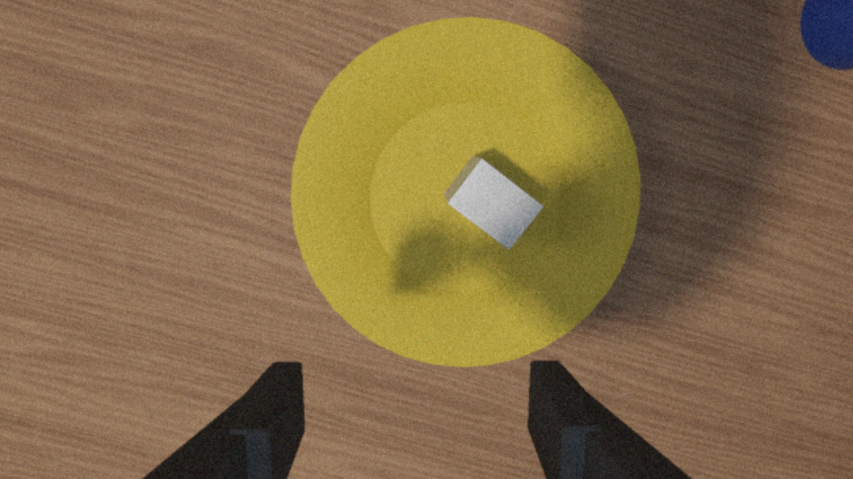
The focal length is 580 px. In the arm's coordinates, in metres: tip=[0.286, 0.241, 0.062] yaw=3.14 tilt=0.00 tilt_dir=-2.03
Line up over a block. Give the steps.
Block: at (492, 201)
Going straight down, the gripper lands at: (416, 282)
Error right in the image ~ 0.033 m
Error up in the image ~ 0.045 m
Image right, in the arm's axes = (cos(yaw), sin(yaw)) = (cos(3.14), sin(3.14)) = (-1.000, 0.002)
Image up, in the arm's axes = (-sin(yaw), cos(yaw)) = (-0.002, -1.000)
Move = error right * image right + error up * image up = 0.033 * (-1.000, 0.002) + 0.045 * (-0.002, -1.000) = (-0.033, -0.045) m
New position = tip + move = (0.286, 0.241) + (-0.033, -0.045) = (0.253, 0.196) m
Length of the move = sqrt((-0.033)**2 + (-0.045)**2) = 0.056 m
Lined up before the move (within 0.02 m)? 0.056 >= 0.02, so no
